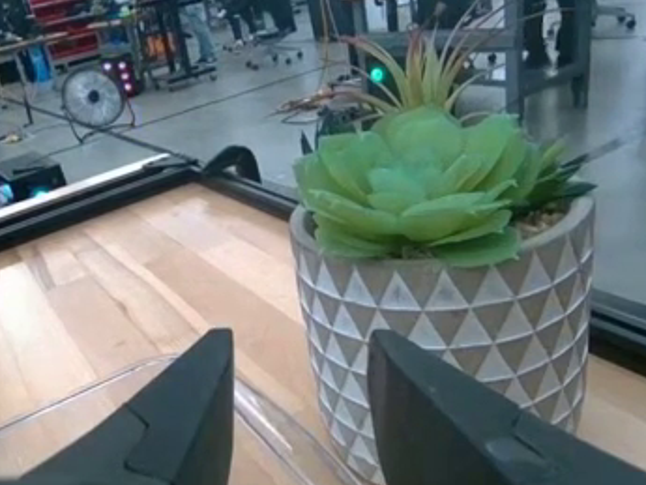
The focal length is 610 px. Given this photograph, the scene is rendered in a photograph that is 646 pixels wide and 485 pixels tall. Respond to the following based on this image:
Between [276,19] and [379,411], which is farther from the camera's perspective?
[276,19]

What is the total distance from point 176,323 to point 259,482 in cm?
19.2

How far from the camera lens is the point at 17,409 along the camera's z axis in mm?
388

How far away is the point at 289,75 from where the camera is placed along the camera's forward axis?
4332mm

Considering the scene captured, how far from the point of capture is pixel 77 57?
4100 millimetres

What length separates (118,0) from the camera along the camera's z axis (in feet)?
13.634

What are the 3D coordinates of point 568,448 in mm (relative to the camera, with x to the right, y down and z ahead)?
(26, 22, 69)

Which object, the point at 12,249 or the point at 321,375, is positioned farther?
the point at 12,249

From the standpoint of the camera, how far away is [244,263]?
55.5 centimetres

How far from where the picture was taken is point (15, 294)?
1.850 feet

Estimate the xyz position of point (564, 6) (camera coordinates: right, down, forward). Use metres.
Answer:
(1.266, -1.251, 3.497)

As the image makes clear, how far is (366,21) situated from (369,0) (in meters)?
0.102

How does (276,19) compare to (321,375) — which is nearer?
(321,375)

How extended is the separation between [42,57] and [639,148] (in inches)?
140.73

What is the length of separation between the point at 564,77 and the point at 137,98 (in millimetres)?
2740

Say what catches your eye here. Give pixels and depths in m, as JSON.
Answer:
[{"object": "plant", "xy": [435, 186], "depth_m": 0.233}]

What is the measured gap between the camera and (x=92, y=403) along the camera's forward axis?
0.384 meters

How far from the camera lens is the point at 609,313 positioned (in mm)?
382
